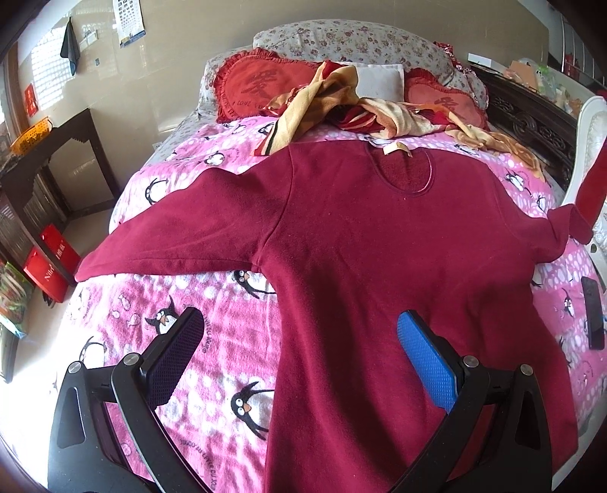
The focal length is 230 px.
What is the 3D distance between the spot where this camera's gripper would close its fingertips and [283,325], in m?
0.079

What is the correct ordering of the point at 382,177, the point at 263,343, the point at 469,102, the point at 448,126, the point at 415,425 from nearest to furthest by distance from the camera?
the point at 415,425 < the point at 263,343 < the point at 382,177 < the point at 448,126 < the point at 469,102

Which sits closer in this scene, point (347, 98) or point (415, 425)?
point (415, 425)

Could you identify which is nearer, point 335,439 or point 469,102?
point 335,439

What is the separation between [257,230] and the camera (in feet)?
0.809

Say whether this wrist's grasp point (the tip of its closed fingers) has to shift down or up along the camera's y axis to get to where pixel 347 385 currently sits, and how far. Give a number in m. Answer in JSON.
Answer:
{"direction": "down", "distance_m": 0.073}

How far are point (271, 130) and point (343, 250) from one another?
0.769ft

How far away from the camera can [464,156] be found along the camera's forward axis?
0.289 meters

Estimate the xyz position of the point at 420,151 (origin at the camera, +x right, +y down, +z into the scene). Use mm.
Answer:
(189, -152, 309)

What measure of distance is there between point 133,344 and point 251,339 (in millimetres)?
127

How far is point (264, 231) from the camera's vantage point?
246mm

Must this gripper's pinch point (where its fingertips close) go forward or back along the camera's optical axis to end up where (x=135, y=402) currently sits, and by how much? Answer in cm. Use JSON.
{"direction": "back", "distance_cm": 8.7}

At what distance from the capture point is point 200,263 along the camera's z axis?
0.227 metres

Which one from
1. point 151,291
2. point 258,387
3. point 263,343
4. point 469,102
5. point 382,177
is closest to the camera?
point 258,387

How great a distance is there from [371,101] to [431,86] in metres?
0.646

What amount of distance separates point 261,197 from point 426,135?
37.7cm

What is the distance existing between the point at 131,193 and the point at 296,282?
35.4cm

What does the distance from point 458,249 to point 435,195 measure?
83 millimetres

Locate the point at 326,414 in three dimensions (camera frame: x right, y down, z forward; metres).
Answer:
(0.020, 0.125, 0.143)

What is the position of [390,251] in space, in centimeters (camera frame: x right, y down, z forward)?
(9.8, 0.3, 24.1)

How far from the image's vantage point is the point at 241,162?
1.082 ft

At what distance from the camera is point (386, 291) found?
0.216m

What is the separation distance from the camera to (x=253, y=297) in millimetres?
227

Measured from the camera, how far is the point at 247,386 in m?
0.172

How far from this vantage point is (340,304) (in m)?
0.206

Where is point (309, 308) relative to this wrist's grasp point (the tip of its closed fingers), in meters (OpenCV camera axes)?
(0.008, 0.016, 0.063)
